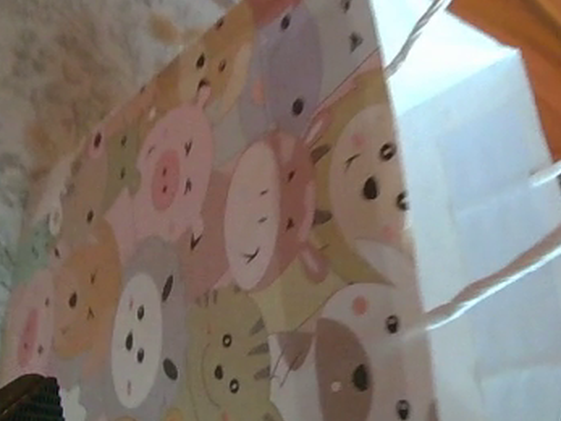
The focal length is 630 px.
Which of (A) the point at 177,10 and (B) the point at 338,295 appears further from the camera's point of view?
(A) the point at 177,10

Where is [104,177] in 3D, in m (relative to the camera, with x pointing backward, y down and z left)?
(-0.303, -0.016, 0.084)

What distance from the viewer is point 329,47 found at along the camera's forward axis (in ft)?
0.662

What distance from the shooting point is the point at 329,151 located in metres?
0.191

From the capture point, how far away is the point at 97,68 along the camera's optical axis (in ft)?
1.492

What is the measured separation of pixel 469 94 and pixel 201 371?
167mm

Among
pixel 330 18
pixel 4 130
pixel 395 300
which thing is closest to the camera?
pixel 395 300

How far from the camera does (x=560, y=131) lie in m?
0.867

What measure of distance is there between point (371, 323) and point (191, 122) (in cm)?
12.3

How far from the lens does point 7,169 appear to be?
0.384 meters

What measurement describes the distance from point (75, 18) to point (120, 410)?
0.315 metres

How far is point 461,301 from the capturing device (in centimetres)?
14.3

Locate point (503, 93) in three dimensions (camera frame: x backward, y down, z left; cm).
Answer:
(-27.1, -5.1, -9.8)

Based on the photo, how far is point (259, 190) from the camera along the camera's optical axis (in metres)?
0.210

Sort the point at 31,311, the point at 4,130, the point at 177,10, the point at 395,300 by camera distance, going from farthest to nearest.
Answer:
the point at 177,10 > the point at 4,130 > the point at 31,311 > the point at 395,300

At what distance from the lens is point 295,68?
0.211 meters

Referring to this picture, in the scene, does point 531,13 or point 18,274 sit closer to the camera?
point 18,274

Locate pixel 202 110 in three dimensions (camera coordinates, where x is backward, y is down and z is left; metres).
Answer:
(-0.249, -0.039, 0.030)

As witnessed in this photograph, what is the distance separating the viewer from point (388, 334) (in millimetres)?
161

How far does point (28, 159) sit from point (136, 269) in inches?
6.92

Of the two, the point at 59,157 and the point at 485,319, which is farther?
the point at 59,157

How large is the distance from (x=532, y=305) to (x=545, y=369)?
24 millimetres

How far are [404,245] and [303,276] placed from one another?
3.7 centimetres
